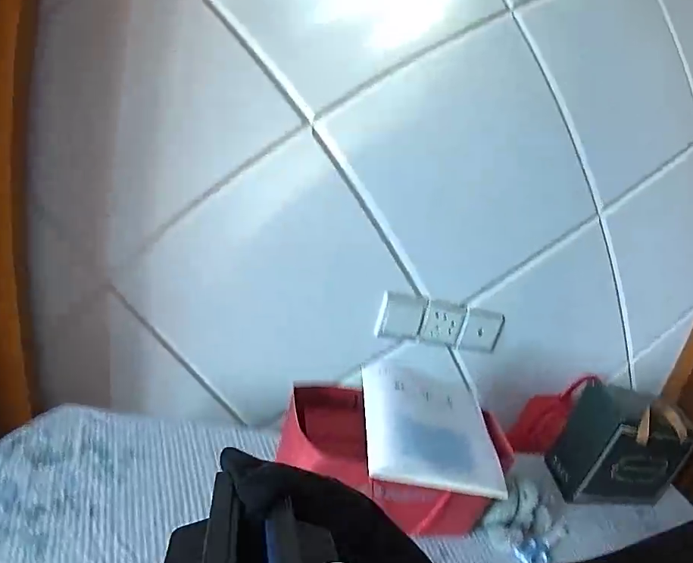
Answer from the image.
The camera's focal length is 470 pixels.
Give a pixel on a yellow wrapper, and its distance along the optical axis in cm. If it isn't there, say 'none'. none
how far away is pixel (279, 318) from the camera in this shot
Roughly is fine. 79 cm.
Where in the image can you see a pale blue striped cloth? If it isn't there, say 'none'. (39, 521)
